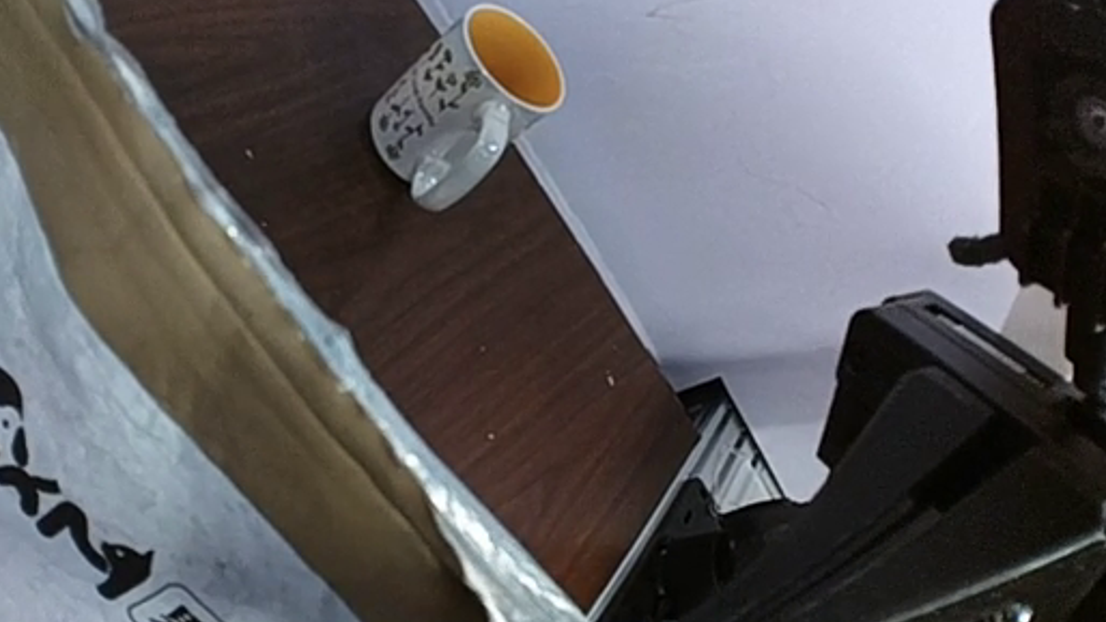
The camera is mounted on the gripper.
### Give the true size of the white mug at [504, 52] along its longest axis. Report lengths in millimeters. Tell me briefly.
around 139 mm

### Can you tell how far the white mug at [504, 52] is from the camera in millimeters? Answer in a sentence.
The camera is 479 mm from the white mug at [504, 52].

